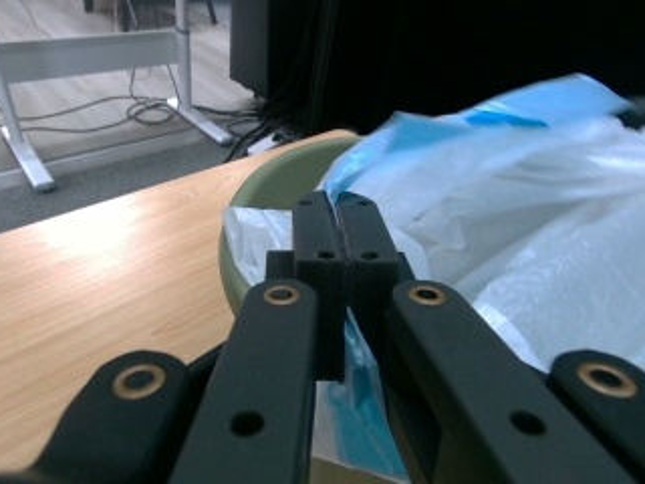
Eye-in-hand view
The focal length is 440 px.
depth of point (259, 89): 2.07 metres
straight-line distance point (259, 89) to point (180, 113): 0.41 metres
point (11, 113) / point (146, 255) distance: 1.58 metres
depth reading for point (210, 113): 2.17 metres
